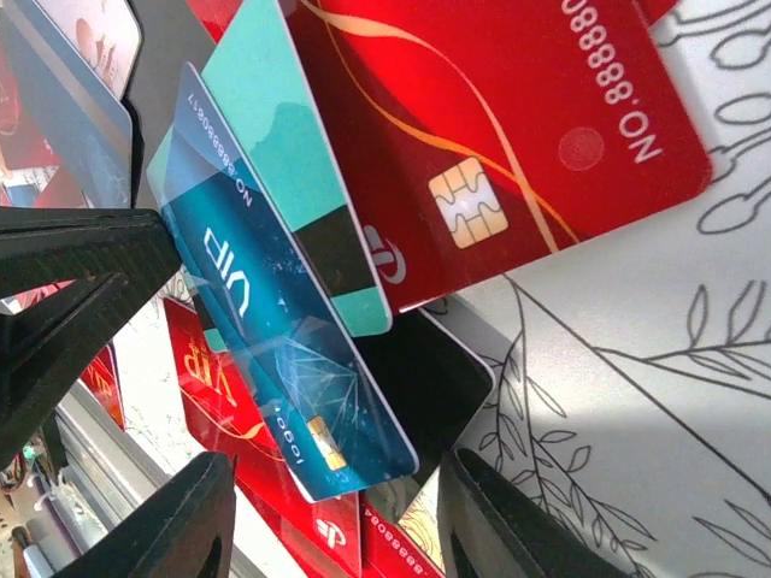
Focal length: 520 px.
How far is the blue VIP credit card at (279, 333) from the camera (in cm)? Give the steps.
Physical size ≈ 8.8 cm
Endpoints: (170, 140), (367, 487)
Size in pixels = √((367 − 170)² + (487 − 140)²) = 399 px
Depth = focal length × physical size / size in pixels = 520 × 8.8 / 399 = 11.5 cm
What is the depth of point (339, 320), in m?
0.093
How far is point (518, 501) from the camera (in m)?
0.069
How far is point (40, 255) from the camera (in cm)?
12.0
